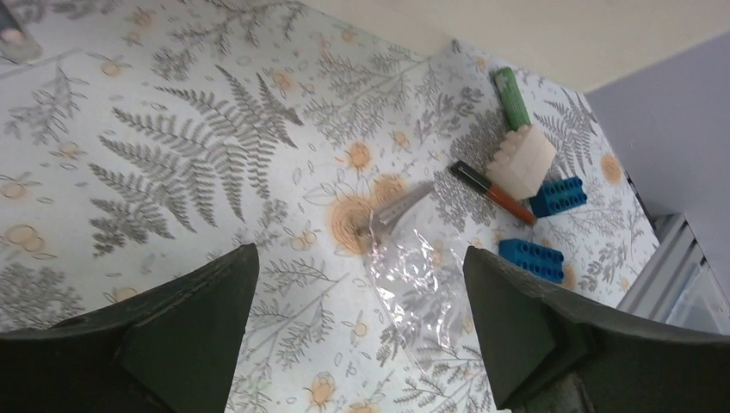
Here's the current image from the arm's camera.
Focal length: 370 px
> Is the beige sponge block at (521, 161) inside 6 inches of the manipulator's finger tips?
No
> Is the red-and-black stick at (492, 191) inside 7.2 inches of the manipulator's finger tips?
No
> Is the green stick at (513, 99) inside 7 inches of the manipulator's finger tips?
No
